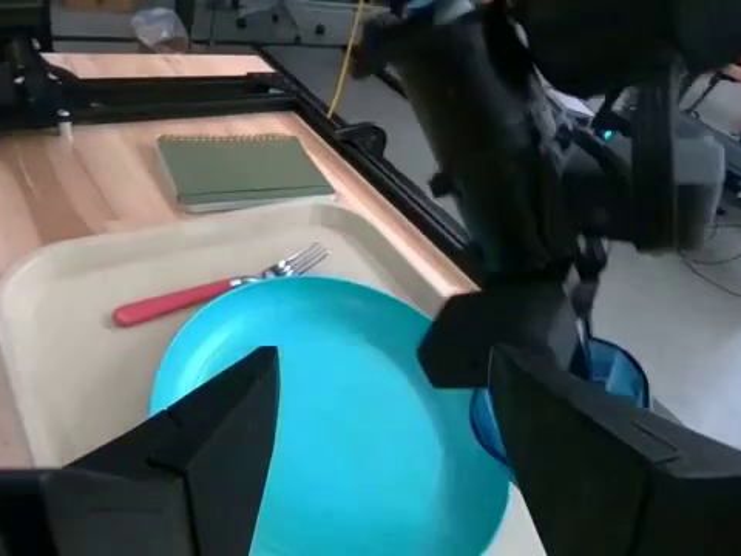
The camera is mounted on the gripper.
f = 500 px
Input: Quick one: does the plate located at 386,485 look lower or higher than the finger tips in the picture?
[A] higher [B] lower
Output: [B]
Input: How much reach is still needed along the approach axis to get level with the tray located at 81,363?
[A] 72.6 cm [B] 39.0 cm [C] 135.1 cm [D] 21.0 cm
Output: [D]
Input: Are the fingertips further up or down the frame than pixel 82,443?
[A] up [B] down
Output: [A]
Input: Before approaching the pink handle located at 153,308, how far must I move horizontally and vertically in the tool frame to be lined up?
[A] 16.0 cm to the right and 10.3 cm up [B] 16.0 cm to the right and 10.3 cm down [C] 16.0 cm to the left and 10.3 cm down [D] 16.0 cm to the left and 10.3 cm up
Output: [C]
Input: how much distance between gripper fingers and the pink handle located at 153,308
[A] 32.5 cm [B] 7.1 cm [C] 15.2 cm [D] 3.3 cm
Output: [A]
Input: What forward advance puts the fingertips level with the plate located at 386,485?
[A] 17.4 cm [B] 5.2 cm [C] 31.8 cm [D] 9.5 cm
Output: [A]
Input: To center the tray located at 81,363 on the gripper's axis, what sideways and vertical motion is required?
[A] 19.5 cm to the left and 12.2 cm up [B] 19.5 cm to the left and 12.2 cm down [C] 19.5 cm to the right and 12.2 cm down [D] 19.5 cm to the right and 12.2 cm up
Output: [B]
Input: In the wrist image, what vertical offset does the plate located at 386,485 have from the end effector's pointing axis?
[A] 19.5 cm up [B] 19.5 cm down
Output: [B]
